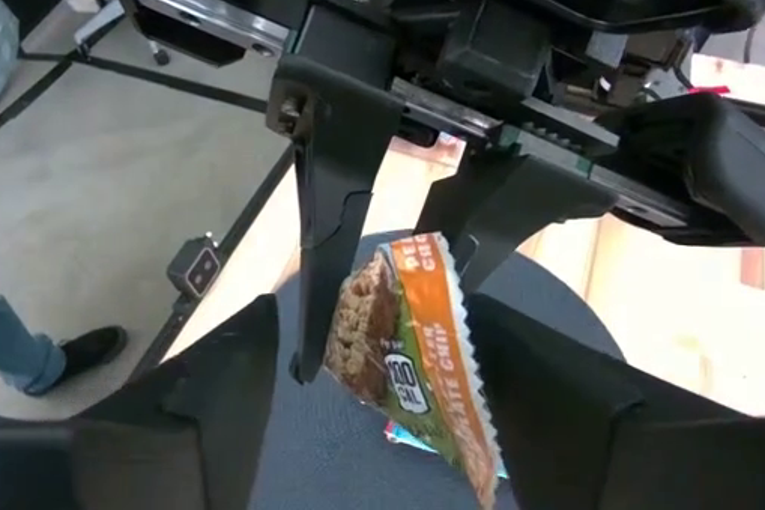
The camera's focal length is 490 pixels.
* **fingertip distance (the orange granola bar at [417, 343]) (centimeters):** 3.0
